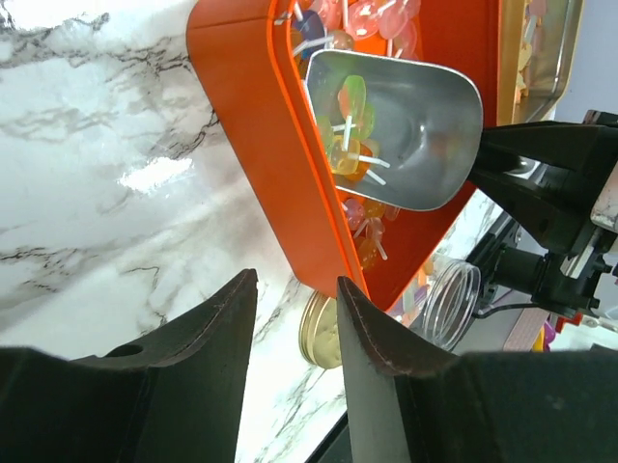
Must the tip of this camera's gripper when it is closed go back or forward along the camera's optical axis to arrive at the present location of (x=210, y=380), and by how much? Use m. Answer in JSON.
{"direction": "back", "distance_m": 0.067}

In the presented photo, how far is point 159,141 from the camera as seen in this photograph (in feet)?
0.529

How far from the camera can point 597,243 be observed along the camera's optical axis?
190mm

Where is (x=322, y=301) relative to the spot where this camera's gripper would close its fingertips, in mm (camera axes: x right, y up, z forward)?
(14, -28, 119)

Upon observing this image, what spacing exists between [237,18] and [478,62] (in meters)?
0.199

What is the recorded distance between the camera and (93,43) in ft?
0.439

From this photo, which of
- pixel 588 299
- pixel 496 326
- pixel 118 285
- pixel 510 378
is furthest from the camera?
pixel 496 326

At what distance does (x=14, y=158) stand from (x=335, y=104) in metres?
0.143

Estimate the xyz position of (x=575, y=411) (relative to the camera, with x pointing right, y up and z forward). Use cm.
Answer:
(2.2, -1.4, 3.1)

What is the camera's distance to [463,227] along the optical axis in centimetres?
46.4

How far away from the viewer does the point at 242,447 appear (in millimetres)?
262

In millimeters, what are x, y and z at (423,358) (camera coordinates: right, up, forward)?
(21, -23, 70)

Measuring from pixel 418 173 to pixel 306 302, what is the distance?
0.118m

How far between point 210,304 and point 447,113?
196 millimetres

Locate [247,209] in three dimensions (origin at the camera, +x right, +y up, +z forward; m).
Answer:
(-0.035, 0.014, 0.207)

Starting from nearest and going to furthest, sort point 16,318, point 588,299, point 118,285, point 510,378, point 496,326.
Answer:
point 510,378
point 16,318
point 118,285
point 588,299
point 496,326

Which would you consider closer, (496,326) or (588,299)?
(588,299)

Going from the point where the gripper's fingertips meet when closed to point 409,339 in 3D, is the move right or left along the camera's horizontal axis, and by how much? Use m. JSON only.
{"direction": "right", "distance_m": 0.028}

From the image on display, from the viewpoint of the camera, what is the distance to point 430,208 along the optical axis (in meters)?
0.235

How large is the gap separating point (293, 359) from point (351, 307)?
18.7cm

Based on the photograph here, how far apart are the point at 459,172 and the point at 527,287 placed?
0.389m

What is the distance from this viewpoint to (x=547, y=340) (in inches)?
35.56

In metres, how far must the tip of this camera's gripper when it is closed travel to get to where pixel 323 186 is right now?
0.045

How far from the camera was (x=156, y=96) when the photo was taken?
0.155 meters

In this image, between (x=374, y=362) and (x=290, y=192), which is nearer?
(x=374, y=362)

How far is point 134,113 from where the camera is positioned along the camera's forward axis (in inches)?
5.93
